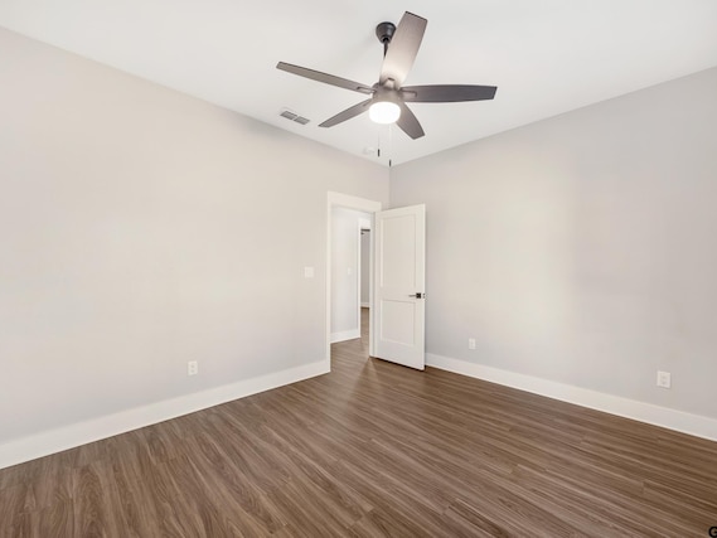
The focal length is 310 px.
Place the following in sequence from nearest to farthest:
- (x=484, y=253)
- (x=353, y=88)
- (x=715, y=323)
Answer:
1. (x=353, y=88)
2. (x=715, y=323)
3. (x=484, y=253)

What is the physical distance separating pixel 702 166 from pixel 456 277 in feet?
7.56

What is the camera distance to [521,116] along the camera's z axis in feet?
10.2

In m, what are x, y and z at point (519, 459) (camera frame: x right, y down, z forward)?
(1.11, 1.31, 2.11)

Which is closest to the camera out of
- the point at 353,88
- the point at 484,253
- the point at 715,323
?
the point at 353,88

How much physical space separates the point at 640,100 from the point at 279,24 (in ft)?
9.74

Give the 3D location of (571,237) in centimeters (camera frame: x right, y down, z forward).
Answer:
(208, -31, 298)

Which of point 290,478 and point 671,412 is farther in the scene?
point 671,412

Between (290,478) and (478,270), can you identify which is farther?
(478,270)

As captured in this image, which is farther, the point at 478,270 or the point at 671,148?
the point at 478,270

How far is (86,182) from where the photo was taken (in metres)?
2.38

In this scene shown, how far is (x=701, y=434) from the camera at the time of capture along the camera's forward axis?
232 centimetres

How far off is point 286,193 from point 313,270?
94 cm

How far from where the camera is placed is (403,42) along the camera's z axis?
1610 mm

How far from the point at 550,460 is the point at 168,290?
127 inches

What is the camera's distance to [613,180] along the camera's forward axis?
274 centimetres

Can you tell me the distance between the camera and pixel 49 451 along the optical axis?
2236mm

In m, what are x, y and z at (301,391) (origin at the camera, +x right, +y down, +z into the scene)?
(-0.59, 1.29, 3.32)

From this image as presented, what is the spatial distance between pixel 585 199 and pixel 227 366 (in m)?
3.79

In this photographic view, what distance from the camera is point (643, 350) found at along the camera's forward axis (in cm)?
258

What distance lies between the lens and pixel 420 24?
59.3 inches

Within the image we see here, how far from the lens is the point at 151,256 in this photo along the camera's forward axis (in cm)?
266

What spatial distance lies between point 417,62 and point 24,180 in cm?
283
